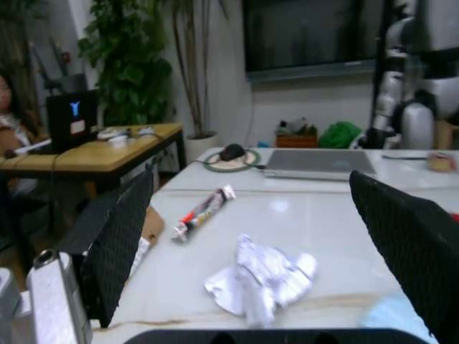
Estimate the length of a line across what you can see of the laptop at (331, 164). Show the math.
True size ≈ 29.8 cm
Opposite edges: (267, 164), (371, 165)
Apparent size = √((371 − 267)² + (165 − 164)²) = 104 px
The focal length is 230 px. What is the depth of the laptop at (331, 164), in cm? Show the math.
Depth = focal length × true size ÷ apparent size = 230 × 29.8 ÷ 104 = 65.9 cm
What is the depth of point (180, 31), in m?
2.56
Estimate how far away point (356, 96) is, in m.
2.22
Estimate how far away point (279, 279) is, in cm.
36.6
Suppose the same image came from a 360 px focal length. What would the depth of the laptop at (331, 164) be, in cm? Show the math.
Depth = focal length × true size ÷ apparent size = 360 × 29.8 ÷ 104 = 103.2 cm
